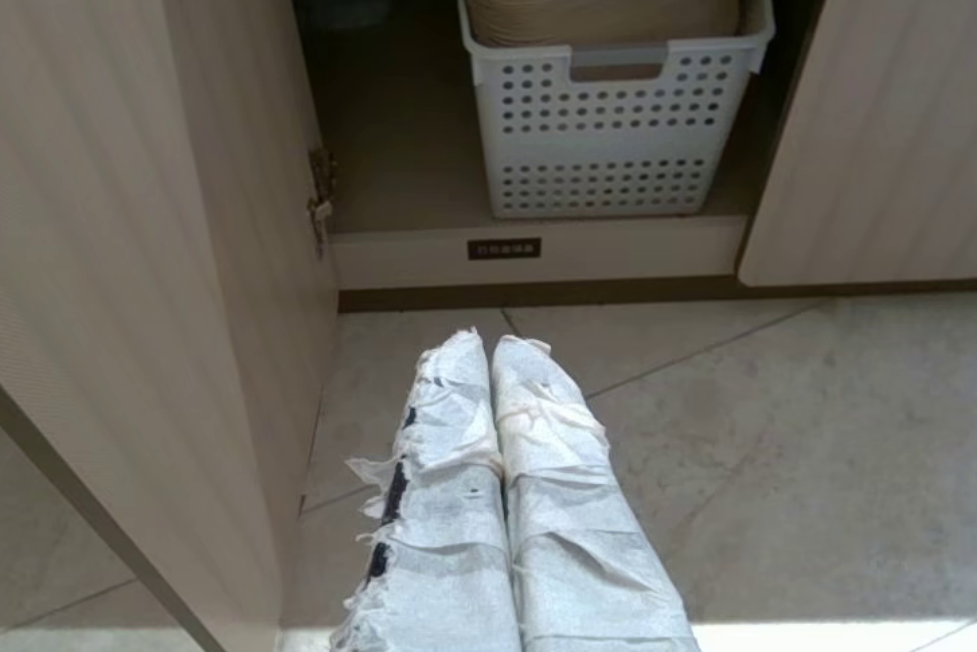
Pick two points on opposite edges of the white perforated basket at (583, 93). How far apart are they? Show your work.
Physical size ≈ 24.3 cm
Edges: (478, 112), (760, 63)
Apparent size = sqrt((760 - 478)^2 + (112 - 63)^2) = 286 px
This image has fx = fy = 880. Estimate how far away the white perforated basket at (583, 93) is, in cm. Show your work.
Distance from the camera = focal length * physical size / apparent size = 880 * 24.3 / 286 = 74.8 cm
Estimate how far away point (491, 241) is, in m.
0.851
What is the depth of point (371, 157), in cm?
97.1
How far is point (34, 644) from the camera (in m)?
0.776
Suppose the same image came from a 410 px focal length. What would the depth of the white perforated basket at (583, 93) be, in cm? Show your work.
Distance from the camera = focal length * physical size / apparent size = 410 * 24.3 / 286 = 34.8 cm
